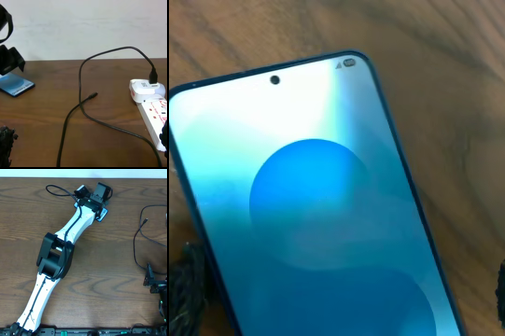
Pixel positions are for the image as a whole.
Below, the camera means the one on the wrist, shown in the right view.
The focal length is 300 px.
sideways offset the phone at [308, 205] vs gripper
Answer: Approximately 0.015 m to the left.
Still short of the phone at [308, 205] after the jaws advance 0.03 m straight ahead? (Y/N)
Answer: N
